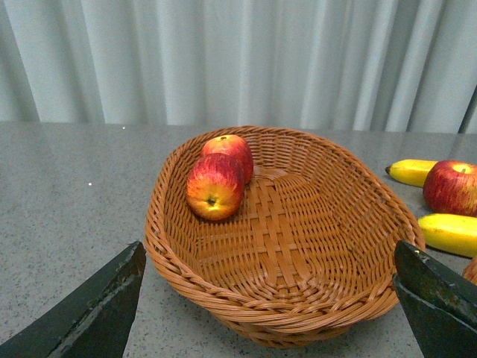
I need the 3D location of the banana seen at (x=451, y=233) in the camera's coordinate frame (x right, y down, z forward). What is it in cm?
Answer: (22.4, 5.2, 31.0)
